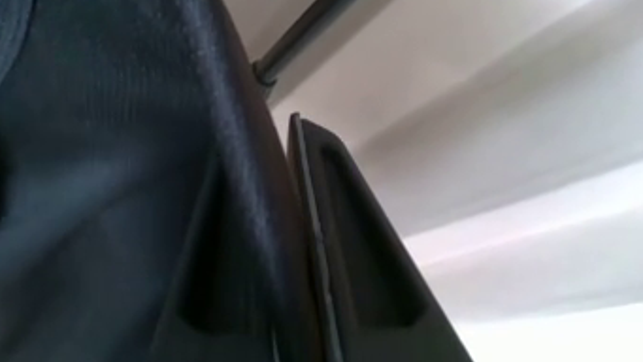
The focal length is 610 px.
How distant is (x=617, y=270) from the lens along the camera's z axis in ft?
2.119

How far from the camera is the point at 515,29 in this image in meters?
0.556

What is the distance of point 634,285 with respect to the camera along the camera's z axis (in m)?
0.642

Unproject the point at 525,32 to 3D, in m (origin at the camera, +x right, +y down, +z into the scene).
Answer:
(0.173, -0.129, 0.556)

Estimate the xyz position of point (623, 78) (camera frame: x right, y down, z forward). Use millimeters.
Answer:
(238, -83, 525)

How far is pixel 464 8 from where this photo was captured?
55.3cm

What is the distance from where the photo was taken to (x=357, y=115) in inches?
28.92

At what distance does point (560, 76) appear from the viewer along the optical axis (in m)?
0.558

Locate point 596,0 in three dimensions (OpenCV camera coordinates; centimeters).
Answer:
(21.1, -14.1, 50.6)

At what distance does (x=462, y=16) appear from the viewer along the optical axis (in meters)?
0.560

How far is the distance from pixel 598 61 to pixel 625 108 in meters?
0.045

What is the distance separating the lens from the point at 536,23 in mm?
543

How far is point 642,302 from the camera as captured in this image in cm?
64.8
